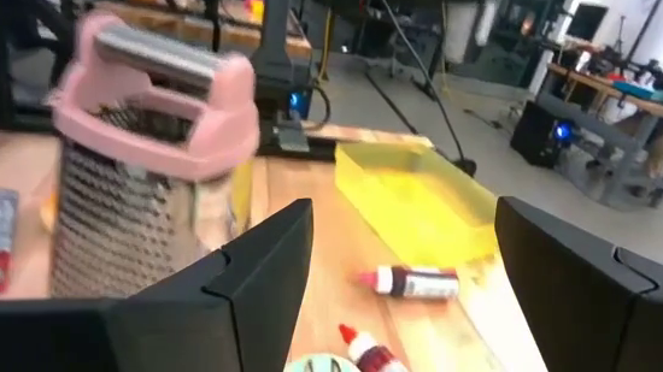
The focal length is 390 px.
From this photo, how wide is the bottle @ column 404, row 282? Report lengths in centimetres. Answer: The bottle @ column 404, row 282: about 3.2 cm.
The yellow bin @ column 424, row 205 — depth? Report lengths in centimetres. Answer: I'd estimate 66.6 cm.
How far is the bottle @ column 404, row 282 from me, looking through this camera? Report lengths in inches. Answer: Around 17.4 in.
